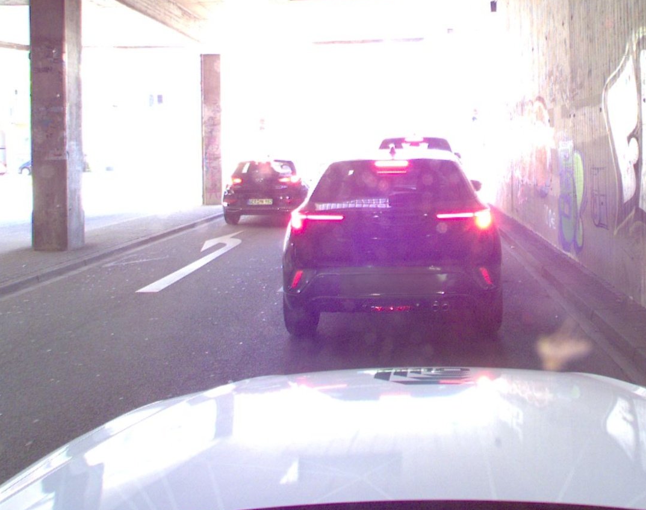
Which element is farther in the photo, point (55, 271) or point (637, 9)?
point (55, 271)

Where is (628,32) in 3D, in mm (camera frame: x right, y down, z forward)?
(2814, -1989, 4750)

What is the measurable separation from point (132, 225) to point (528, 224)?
7609 mm

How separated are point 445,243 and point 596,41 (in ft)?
10.5

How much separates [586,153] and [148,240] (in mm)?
7295

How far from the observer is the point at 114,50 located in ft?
59.9

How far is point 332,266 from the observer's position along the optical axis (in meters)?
4.46

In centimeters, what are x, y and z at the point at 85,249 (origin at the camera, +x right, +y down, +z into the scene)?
(-340, -17, 944)

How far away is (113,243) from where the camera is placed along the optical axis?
9.90 metres

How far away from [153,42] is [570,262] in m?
14.4

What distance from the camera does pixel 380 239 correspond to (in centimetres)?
440

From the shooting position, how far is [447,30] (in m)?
15.4

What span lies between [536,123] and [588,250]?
3.04 metres

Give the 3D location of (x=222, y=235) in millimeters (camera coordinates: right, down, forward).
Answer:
(-1689, -410, 10929)

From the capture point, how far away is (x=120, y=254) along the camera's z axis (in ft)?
30.8

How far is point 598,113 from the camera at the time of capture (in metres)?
5.75

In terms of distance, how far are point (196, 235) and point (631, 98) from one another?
8.12m

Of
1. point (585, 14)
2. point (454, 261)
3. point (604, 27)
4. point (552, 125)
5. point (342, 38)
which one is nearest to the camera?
point (454, 261)

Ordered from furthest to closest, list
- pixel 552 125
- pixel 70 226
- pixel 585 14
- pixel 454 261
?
pixel 70 226 > pixel 552 125 > pixel 585 14 > pixel 454 261

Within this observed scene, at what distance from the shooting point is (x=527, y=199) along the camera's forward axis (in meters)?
9.98

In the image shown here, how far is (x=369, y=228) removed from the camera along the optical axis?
171 inches

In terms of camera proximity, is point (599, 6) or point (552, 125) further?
point (552, 125)
